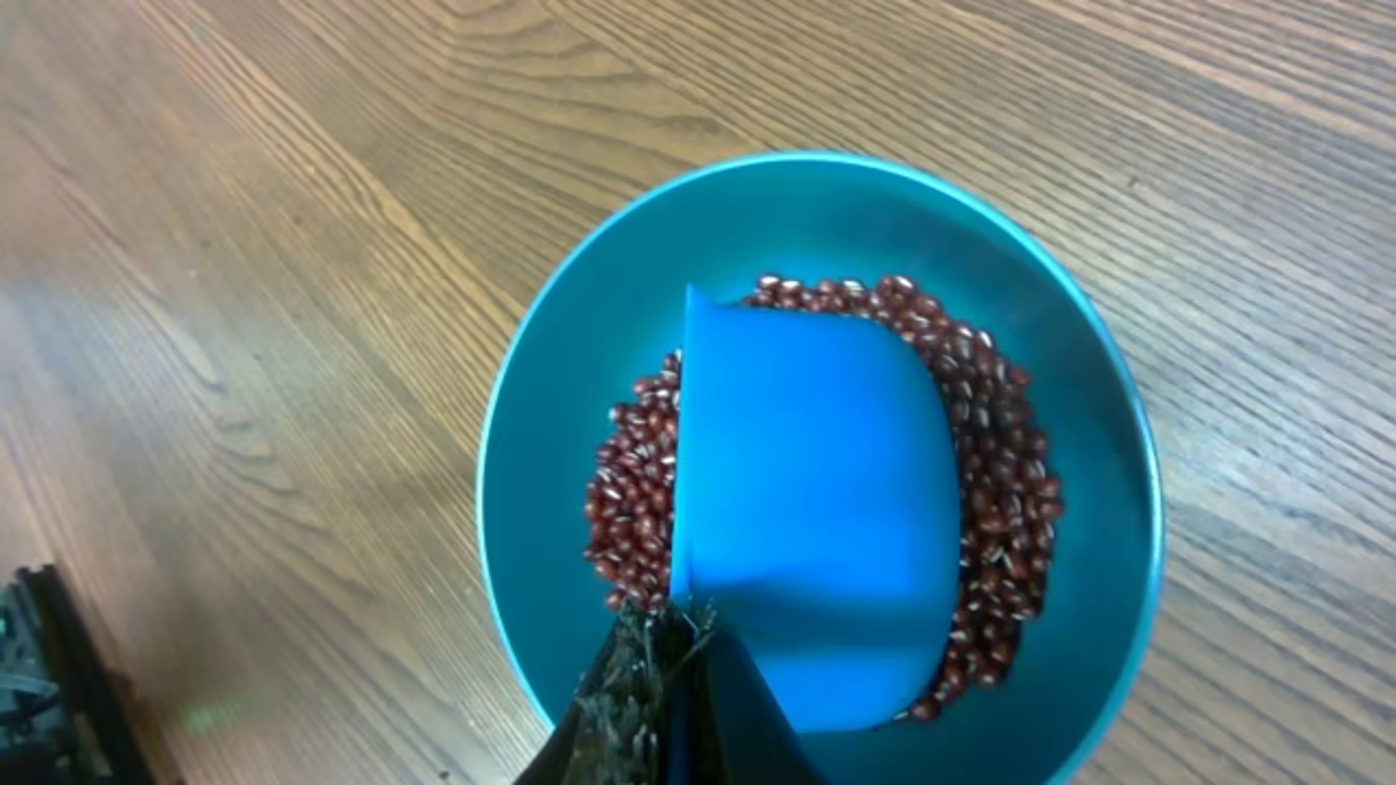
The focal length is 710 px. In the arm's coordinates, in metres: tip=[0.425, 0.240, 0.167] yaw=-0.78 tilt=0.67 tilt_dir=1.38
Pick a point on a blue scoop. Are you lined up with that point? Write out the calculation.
Blue scoop: at (816, 493)
Where the gripper would land if lowered vertically: (887, 540)
Offset right in the image ≈ 0.014 m (as if seen from straight overhead; perspective puts the point's pixel left of the landing spot)
Offset up in the image ≈ 0.020 m
Image right, in the arm's axes = (cos(yaw), sin(yaw)) = (cos(-0.78), sin(-0.78)) = (0.711, -0.703)
Image up, in the arm's axes = (-sin(yaw), cos(yaw)) = (0.703, 0.711)
Move = offset right × image right + offset up × image up = 0.014 × (0.711, -0.703) + 0.020 × (0.703, 0.711) = (0.024, 0.004) m
New position = tip + move = (0.425, 0.240) + (0.024, 0.004) = (0.449, 0.244) m
Length of the move = √(0.024² + 0.004²) = 0.024 m
Lined up (within 0.02 m)? 0.024 ≥ 0.02, so no
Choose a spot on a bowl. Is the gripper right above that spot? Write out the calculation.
Bowl: at (812, 216)
Where the gripper would land if lowered vertically: (887, 540)
Offset right in the image ≈ -0.006 m
Offset up in the image ≈ 0.093 m
Image right, in the arm's axes = (cos(yaw), sin(yaw)) = (cos(-0.78), sin(-0.78)) = (0.711, -0.703)
Image up, in the arm's axes = (-sin(yaw), cos(yaw)) = (0.703, 0.711)
Move = offset right × image right + offset up × image up = -0.006 × (0.711, -0.703) + 0.093 × (0.703, 0.711) = (0.061, 0.070) m
New position = tip + move = (0.425, 0.240) + (0.061, 0.070) = (0.486, 0.310) m
Length of the move = √(0.061² + 0.070²) = 0.093 m
Lined up (within 0.02 m)? 0.093 ≥ 0.02, so no
